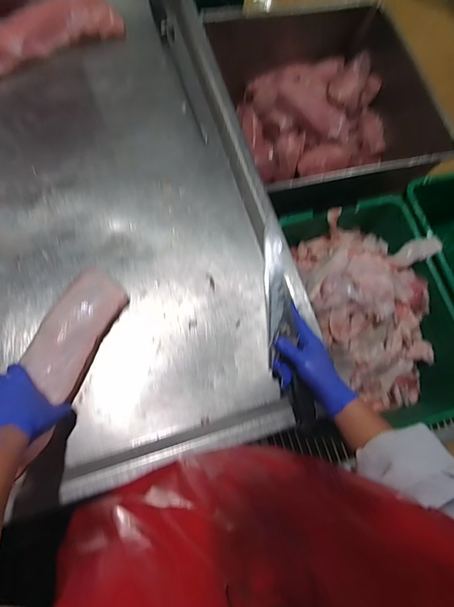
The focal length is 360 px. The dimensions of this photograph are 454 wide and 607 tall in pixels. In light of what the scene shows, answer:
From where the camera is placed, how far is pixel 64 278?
662 mm

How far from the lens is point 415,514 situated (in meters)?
0.278

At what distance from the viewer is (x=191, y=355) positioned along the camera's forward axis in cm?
66.0

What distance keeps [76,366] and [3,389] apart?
111 millimetres

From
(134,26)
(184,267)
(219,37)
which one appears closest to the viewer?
(184,267)

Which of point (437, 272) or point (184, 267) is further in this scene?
point (437, 272)

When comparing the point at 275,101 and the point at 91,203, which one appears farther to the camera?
the point at 275,101

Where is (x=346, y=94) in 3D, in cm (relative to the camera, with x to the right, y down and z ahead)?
(42.5, -74.9, 129.9)

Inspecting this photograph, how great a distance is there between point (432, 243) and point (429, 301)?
0.138 meters

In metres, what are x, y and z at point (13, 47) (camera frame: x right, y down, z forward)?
(-0.476, -0.570, 0.756)

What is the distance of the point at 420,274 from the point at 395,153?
0.719 m

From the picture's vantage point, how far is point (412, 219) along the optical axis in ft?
2.976

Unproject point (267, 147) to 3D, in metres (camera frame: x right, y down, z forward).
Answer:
(0.154, -0.612, 1.405)

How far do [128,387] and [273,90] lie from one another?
1.220 metres

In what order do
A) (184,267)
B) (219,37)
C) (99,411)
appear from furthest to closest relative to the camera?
(219,37) > (184,267) > (99,411)

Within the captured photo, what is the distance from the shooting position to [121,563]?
0.881 ft

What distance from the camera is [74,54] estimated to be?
2.669 ft

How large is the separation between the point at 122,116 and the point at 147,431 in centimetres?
66.4

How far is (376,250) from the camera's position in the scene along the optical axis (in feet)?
3.144

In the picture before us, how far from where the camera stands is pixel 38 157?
0.728 metres

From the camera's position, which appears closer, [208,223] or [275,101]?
[208,223]

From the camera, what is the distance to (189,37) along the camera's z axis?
0.831 m

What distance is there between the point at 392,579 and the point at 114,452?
18.61 inches
